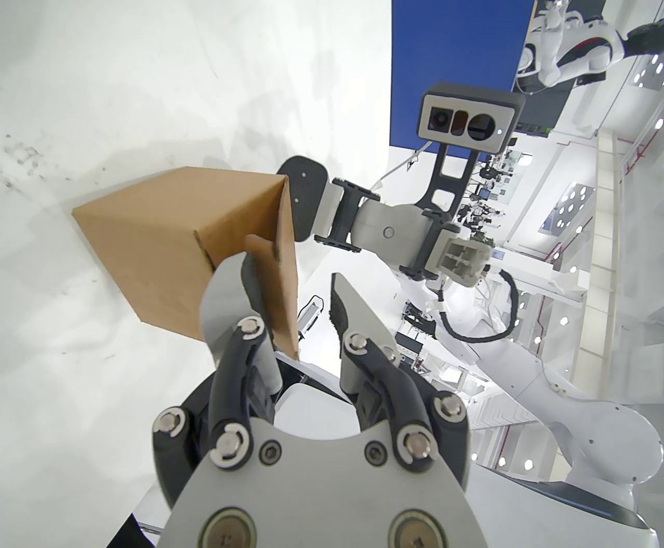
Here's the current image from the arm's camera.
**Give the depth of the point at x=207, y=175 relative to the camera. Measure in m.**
roughly 0.155 m

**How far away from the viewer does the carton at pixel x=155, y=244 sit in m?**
roughly 0.115 m

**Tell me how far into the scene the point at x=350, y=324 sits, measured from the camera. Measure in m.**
roughly 0.100 m

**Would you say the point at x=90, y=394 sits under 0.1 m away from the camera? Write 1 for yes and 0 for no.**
0

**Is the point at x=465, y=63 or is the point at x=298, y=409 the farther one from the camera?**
the point at x=465, y=63

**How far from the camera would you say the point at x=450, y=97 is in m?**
roughly 0.167 m

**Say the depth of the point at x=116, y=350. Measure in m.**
roughly 0.182 m

